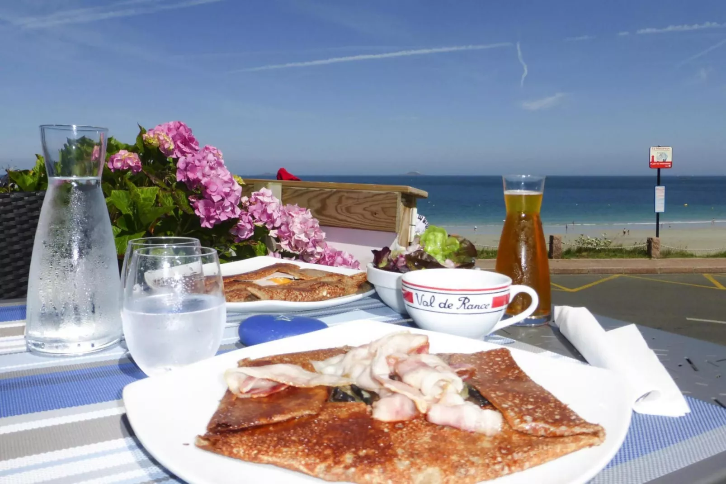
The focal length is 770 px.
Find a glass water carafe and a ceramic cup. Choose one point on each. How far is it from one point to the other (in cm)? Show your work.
Glass water carafe: pixel (73, 249), depth ≈ 82.1 cm
Ceramic cup: pixel (462, 301), depth ≈ 86.7 cm
Offset in the image plane ≈ 42.3 cm
Depth offset = 86.7 - 82.1 = 4.6 cm
Distance = sqrt(offset in the image plane^2 + depth offset^2) = sqrt(42.3^2 + 4.6^2) = 42.5 cm
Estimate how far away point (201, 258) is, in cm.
74.5
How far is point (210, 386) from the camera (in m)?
0.689
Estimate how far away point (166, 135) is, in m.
1.440
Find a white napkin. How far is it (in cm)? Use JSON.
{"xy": [623, 360], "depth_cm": 76.7}
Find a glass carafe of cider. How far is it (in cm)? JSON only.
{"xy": [525, 245], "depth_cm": 102.1}
